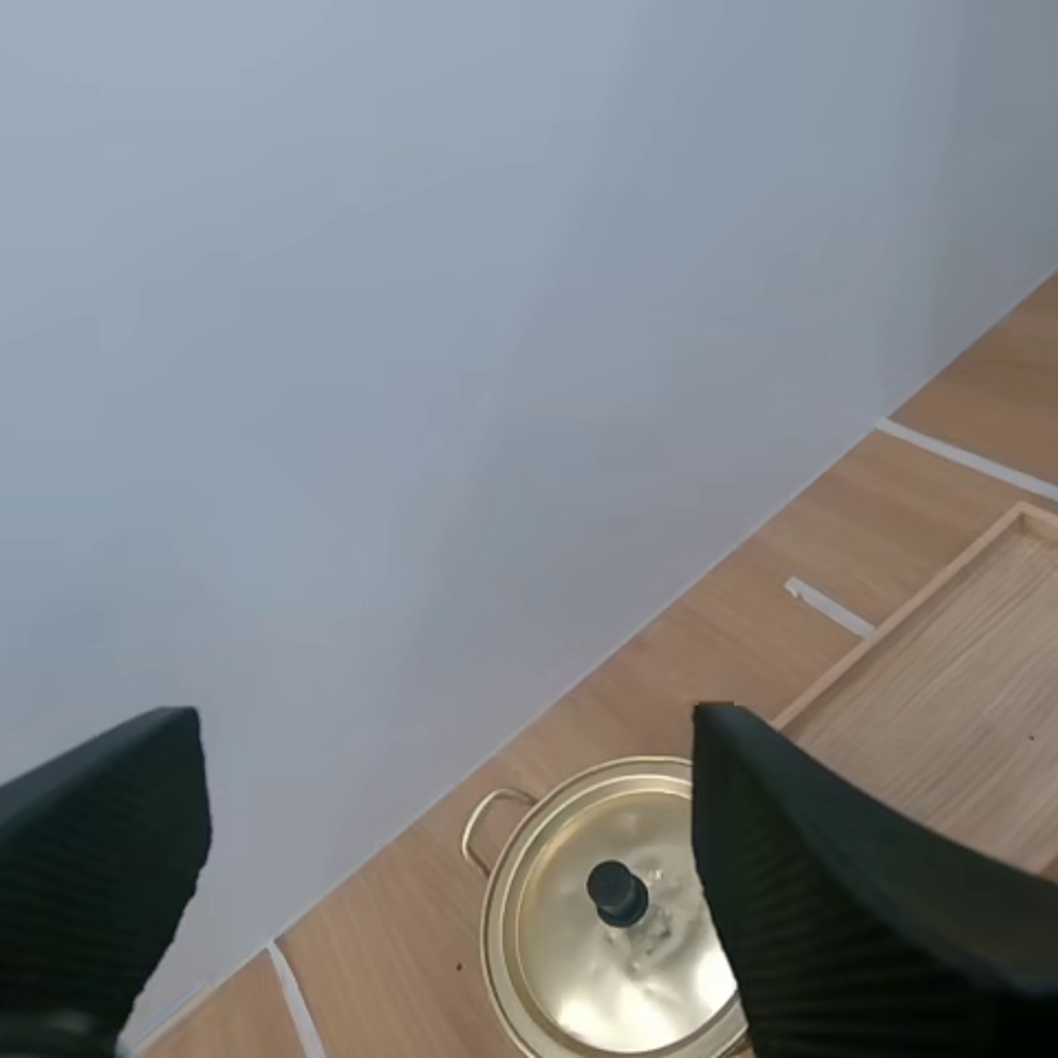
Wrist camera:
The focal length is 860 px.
**Question:** Nearer to camera: the black knob, or the wooden tray?
**Answer:** black knob

**Question:** Edge to edge, how wide is the black knob (m)? A rough figure will do. Just the number.
**Answer:** 0.03

